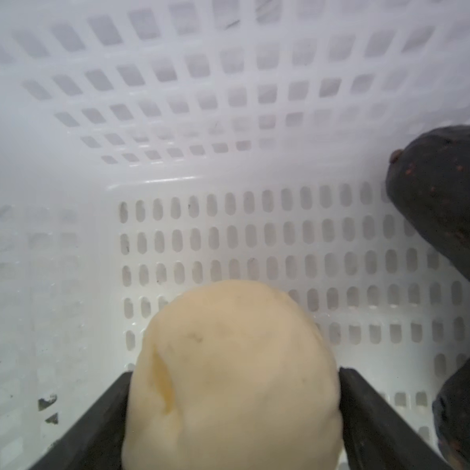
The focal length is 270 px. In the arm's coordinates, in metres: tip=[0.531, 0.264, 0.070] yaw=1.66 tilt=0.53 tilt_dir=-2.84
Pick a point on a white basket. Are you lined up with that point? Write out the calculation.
White basket: pixel (106, 154)
Where the gripper would land: (233, 383)
Offset right in the image: about -0.061 m
Offset up in the image: about 0.084 m
Image right, in the arm's axes = (cos(yaw), sin(yaw)) = (cos(1.66), sin(1.66)) = (-0.089, 0.996)
Image up, in the arm's axes = (-sin(yaw), cos(yaw)) = (-0.996, -0.089)
Move = offset right * image right + offset up * image up = -0.061 * (-0.089, 0.996) + 0.084 * (-0.996, -0.089) = (-0.078, -0.068) m
Target = tip + move = (0.531, 0.264) + (-0.078, -0.068) = (0.453, 0.196) m
Length of the move = sqrt((-0.078)^2 + (-0.068)^2) = 0.103 m
Lined up (within 0.02 m)? 0.103 >= 0.02, so no
